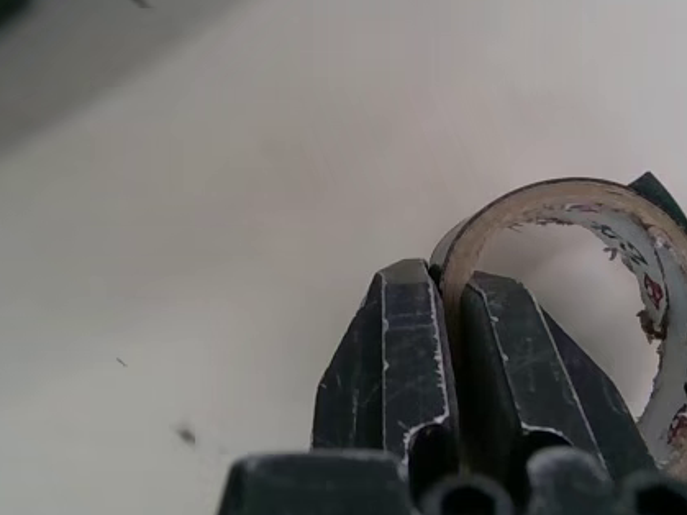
Estimate depth: pixel x=266, y=179. Report lengths in inches. Roughly is fine. 4 inches
Estimate depth: pixel x=371, y=222. Report lengths in inches. Roughly is fine. 4 inches
Estimate depth: pixel x=330, y=220. Report lengths in inches. Roughly is fine. 4 inches
Estimate depth: pixel x=481, y=355. Report lengths in inches. Roughly is fine. 3 inches
Estimate depth: pixel x=368, y=392. Report lengths in inches. Roughly is fine. 3 inches
Estimate depth: pixel x=397, y=241. Report lengths in inches. Roughly is fine. 4 inches
